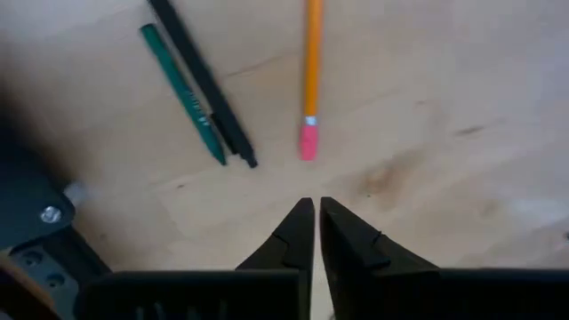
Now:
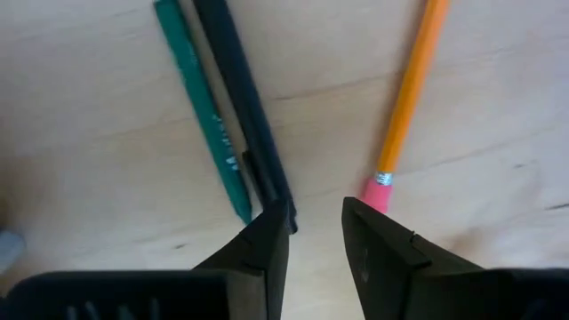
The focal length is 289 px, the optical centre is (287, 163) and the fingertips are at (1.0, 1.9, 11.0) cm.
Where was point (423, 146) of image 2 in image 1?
[336, 94]
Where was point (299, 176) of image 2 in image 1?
[252, 127]
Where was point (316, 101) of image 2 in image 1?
[255, 73]
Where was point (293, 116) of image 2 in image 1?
[242, 86]
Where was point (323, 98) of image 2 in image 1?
[259, 70]
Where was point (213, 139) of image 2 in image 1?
[189, 106]
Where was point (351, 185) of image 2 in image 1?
[292, 130]
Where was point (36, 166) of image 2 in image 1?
[81, 142]
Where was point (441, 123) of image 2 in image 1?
[345, 75]
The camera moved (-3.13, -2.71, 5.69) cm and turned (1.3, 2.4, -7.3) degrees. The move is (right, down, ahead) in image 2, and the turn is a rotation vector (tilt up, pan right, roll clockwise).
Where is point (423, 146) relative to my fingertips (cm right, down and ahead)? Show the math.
Same point in image 1: (336, 94)
Lens distortion: small
Corrected for the turn = (336, 94) rotated by (-1.3, -2.4, 7.3) degrees = (331, 107)
Parallax in x = 331 − 423 = -92 px
Pixels from centre = 331 − 287 = 44 px
Depth = (focal length × move right − pixels from centre × move ahead) ÷ parallax = (289 × (-3.13) − 44 × 5.69) ÷ (-92) = (-904.57 − 250.36) ÷ (-92) = -1154.93 ÷ (-92) = 12.6 cm
Right of the camera = (x − centre x) × depth ÷ focal length = (423 − 287) × 12.6 ÷ 289 = 5.9 cm
Down from the camera = (y − centre y) × depth ÷ focal length = (146 − 163) × 12.6 ÷ 289 = -0.7 cm
From the fingertips = (right, down, depth) − fingertips = (5.9, -0.7, 12.6) − (1.0, 1.9, 11.0) = (4.9, -2.6, 1.6) cm
Between the fingers? no
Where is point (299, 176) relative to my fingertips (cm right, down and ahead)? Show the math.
Same point in image 1: (252, 127)
Lens distortion: small
Corrected for the turn = (252, 127) rotated by (-1.3, -2.4, 7.3) degrees = (244, 129)
Parallax in x = 244 − 299 = -55 px
Pixels from centre = 244 − 287 = -43 px
Depth = (focal length × move right − pixels from centre × move ahead) ÷ parallax = (289 × (-3.13) − (-43) × 5.69) ÷ (-55) = (-904.57 − (-244.67)) ÷ (-55) = -659.9 ÷ (-55) = 12.0 cm
Right of the camera = (x − centre x) × depth ÷ focal length = (299 − 287) × 12.0 ÷ 289 = 0.5 cm
Down from the camera = (y − centre y) × depth ÷ focal length = (176 − 163) × 12.0 ÷ 289 = 0.5 cm
From the fingertips = (right, down, depth) − fingertips = (0.5, 0.5, 12.0) − (1.0, 1.9, 11.0) = (-0.5, -1.4, 1.0) cm
Between the fingers? maybe
